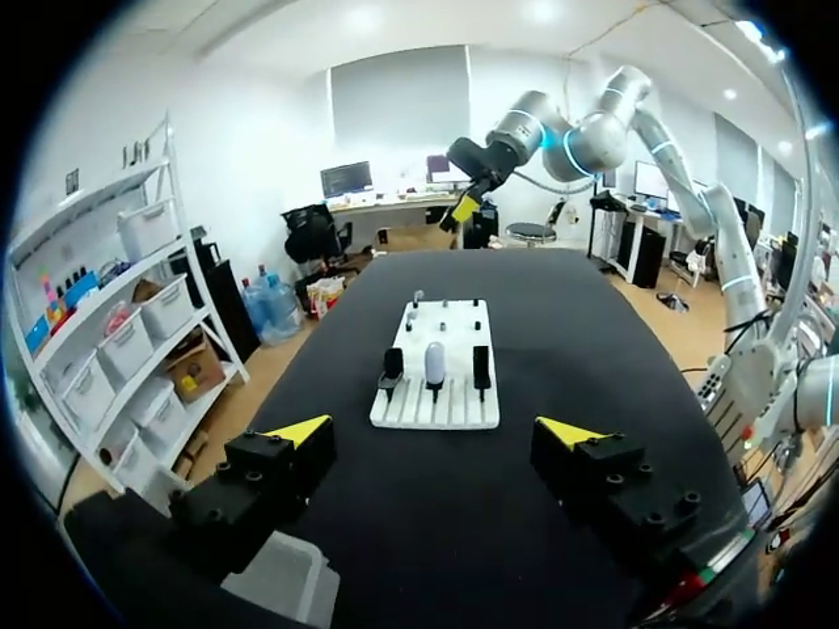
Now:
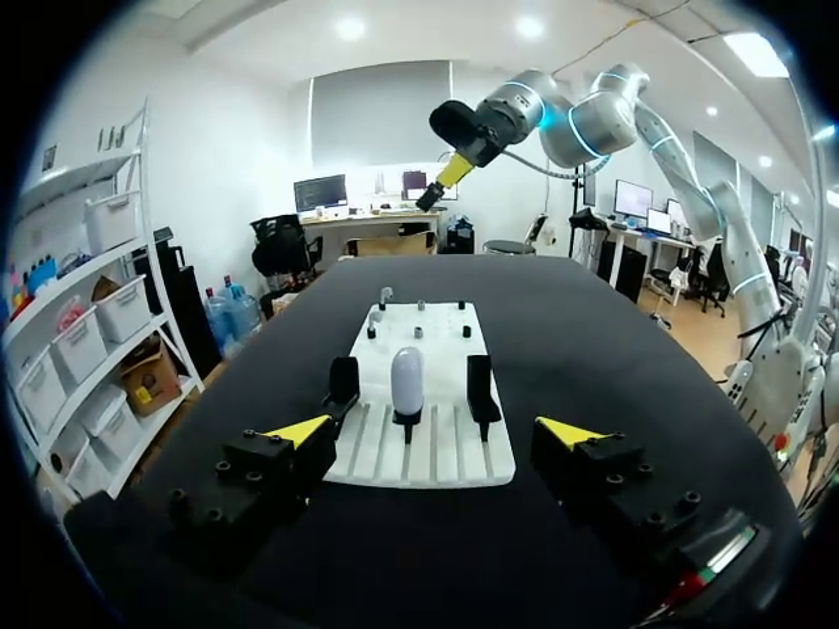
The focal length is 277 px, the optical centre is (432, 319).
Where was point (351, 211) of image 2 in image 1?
[378, 196]
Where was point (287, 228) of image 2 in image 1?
[317, 216]
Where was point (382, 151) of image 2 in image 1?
[404, 137]
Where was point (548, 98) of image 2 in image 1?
[548, 122]
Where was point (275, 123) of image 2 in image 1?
[296, 116]
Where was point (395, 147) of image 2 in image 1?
[417, 129]
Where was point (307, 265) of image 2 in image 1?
[338, 250]
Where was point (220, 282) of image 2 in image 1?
[255, 271]
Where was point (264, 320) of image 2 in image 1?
[299, 305]
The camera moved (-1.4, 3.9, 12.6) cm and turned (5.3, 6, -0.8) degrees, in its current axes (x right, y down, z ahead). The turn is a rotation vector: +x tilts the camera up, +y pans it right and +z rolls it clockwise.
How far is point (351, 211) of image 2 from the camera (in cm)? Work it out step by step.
In image 1: (378, 196)
Lens distortion: too large to triangulate
Depth by eye ≈ 227.6 cm
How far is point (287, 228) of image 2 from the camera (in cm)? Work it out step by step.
In image 1: (317, 216)
Lens distortion: too large to triangulate
Depth by eye ≈ 175.2 cm
